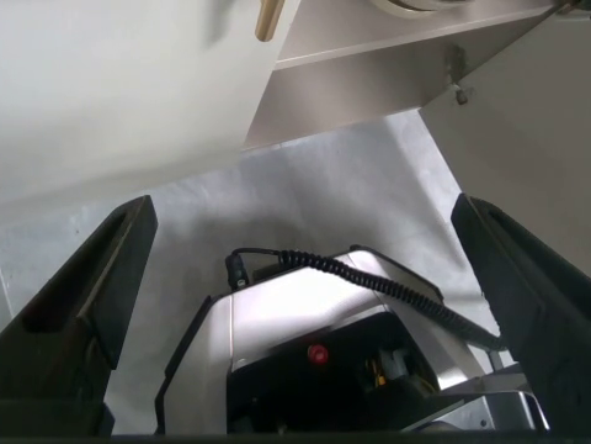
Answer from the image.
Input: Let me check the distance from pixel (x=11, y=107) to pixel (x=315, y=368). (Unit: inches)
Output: ~18.0 inches
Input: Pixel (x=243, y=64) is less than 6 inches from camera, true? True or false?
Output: false
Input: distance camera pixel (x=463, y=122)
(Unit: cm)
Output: ~67.0 centimeters
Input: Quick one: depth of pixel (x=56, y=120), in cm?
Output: ~30.2 centimeters
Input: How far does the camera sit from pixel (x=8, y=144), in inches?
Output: ~12.4 inches
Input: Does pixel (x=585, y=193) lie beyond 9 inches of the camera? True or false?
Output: true
